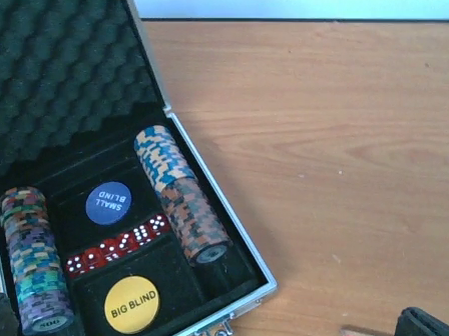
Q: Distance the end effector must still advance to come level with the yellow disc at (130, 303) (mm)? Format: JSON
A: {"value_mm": 171}
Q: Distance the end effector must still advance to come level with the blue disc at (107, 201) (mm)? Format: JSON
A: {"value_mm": 262}
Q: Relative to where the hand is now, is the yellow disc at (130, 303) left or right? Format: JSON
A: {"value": "left"}
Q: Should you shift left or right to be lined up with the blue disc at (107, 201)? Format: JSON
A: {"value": "left"}
